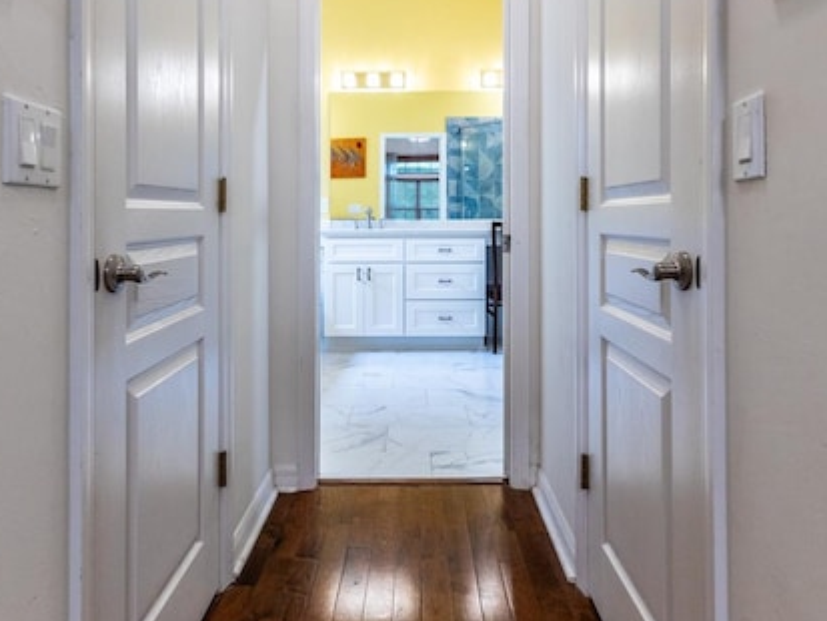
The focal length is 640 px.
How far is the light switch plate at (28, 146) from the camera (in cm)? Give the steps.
Edge pixels: (32, 101), (32, 187)
Physical size ≈ 11.9 cm
Size in the image = 187 − 101 = 86 px
Distance = focal length × physical size / size in the image = 640 × 11.9 / 86 = 88.6 cm
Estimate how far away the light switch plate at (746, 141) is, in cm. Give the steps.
Edge pixels: (749, 94), (749, 181)
Physical size ≈ 12.4 cm
Size in the image = 181 − 94 = 87 px
Distance = focal length × physical size / size in the image = 640 × 12.4 / 87 = 91.2 cm
